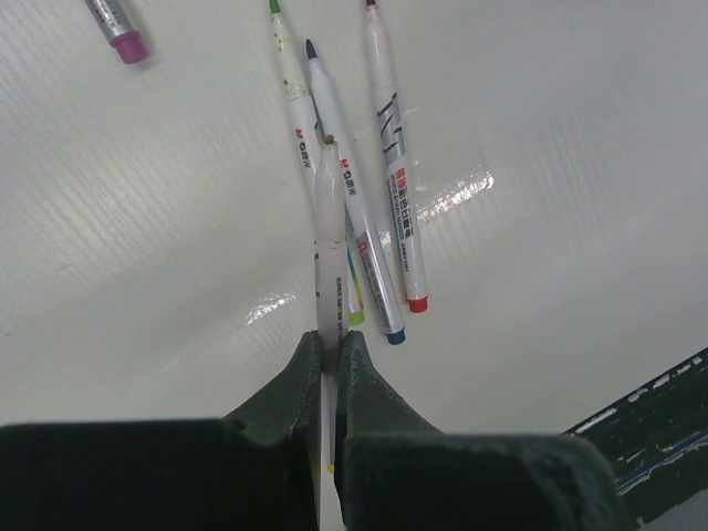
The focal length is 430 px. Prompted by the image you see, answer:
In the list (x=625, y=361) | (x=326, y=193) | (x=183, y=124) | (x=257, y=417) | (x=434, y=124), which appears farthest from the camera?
(x=625, y=361)

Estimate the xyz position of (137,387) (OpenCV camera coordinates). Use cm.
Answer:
(-10.0, 5.4, 19.3)

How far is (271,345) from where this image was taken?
0.660 ft

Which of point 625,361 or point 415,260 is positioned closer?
point 415,260

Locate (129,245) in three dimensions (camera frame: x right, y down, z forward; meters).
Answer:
(-0.093, -0.010, 0.172)

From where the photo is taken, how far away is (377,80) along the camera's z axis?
170 mm

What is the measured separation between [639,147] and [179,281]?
22.6 cm

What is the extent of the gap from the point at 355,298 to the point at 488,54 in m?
0.119

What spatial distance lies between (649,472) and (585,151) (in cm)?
23.3

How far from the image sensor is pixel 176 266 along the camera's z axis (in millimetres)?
179

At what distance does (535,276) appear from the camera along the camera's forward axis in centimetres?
22.1

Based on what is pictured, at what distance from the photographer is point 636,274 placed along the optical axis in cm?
23.7

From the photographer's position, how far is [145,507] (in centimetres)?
3.5

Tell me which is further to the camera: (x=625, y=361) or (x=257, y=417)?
(x=625, y=361)

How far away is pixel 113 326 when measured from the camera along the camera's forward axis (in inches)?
7.15

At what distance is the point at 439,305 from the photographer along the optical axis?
0.703ft

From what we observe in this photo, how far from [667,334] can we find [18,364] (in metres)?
0.339

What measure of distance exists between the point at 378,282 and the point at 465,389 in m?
0.087

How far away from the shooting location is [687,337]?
262 millimetres

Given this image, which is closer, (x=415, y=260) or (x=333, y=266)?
(x=333, y=266)

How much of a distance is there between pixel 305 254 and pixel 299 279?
0.012 meters

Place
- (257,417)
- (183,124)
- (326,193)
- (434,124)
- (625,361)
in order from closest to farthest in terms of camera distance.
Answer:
(257,417) < (326,193) < (183,124) < (434,124) < (625,361)

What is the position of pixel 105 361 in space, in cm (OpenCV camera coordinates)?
(-11.1, 4.0, 18.6)
